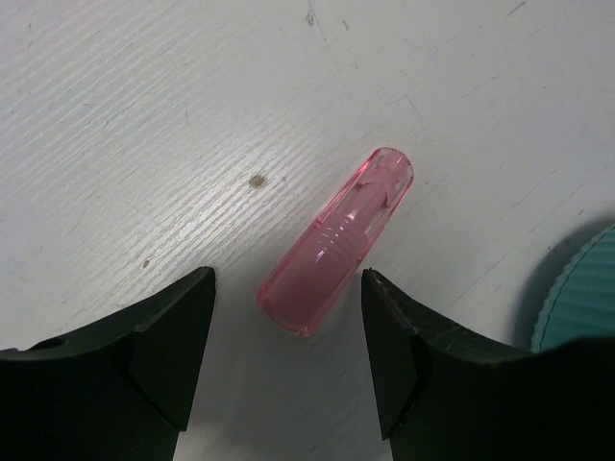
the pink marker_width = 24 millimetres
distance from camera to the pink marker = 147 millimetres
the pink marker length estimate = 84 millimetres
